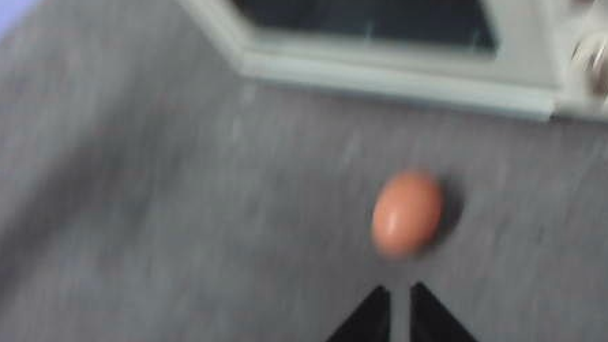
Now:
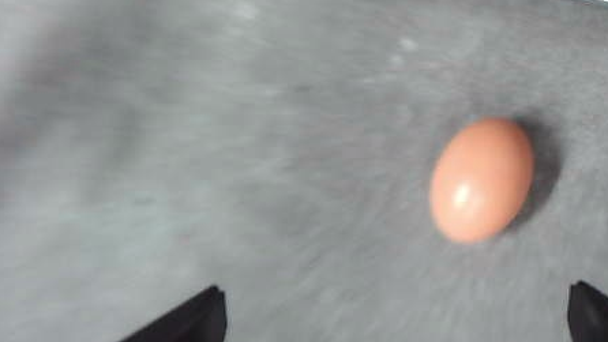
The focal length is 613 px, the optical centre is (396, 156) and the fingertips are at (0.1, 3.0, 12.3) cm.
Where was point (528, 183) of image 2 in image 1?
[439, 216]
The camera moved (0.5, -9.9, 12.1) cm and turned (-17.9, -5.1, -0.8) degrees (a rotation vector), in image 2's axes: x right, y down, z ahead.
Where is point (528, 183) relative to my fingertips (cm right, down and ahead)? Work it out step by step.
Match in image 1: (439, 216)
Lens distortion: small
Corrected for the turn = (439, 216) rotated by (17.9, 5.1, 0.8) degrees = (497, 23)
Shift in y = 23 − 183 = -160 px
Pixels from centre = 23 − 156 = -133 px
Depth = (focal length × move down − pixels from centre × move ahead) ÷ shift = (613 × (-9.9) − (-133) × 12.1) ÷ (-160) = (-6068.7 − (-1609.3)) ÷ (-160) = -4459.4 ÷ (-160) = 27.9 cm
Right of the camera = (x − centre x) × depth ÷ focal length = (528 − 396) × 27.9 ÷ 613 = 6.0 cm
Down from the camera = (y − centre y) × depth ÷ focal length = (183 − 156) × 27.9 ÷ 613 = 1.2 cm
Offset = (right, down, depth) − fingertips = (6.0, 1.2, 27.9) − (0.1, 3.0, 12.3) = (5.9, -1.8, 15.6) cm
Between the fingers? no
